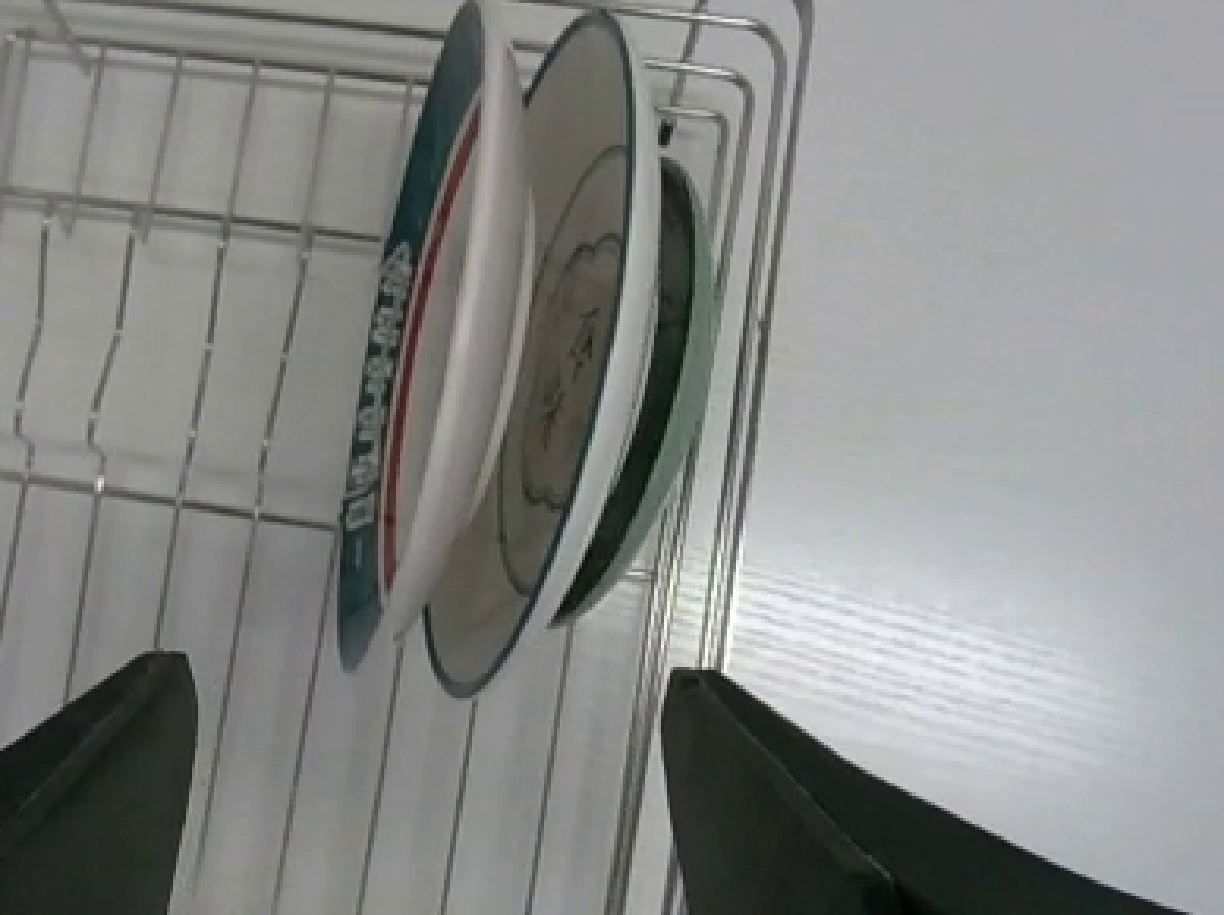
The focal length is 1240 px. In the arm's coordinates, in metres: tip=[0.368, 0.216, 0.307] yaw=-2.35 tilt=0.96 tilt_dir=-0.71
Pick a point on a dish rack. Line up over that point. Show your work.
Dish rack: pixel (45, 441)
Spot straight below the gripper: (490, 663)
Offset right in the picture ~ -0.183 m
Offset up in the picture ~ 0.084 m
Picture right, in the arm's axes = (cos(yaw), sin(yaw)) = (cos(-2.35), sin(-2.35)) = (-0.703, -0.711)
Picture up, in the arm's axes = (-sin(yaw), cos(yaw)) = (0.711, -0.703)
Move = offset right * picture right + offset up * picture up = -0.183 * (-0.703, -0.711) + 0.084 * (0.711, -0.703) = (0.188, 0.071) m
New position = tip + move = (0.368, 0.216) + (0.188, 0.071) = (0.556, 0.287) m
Length of the move = sqrt(0.188**2 + 0.071**2) = 0.201 m
Lined up before moving (within 0.02 m)? 0.201 >= 0.02, so no
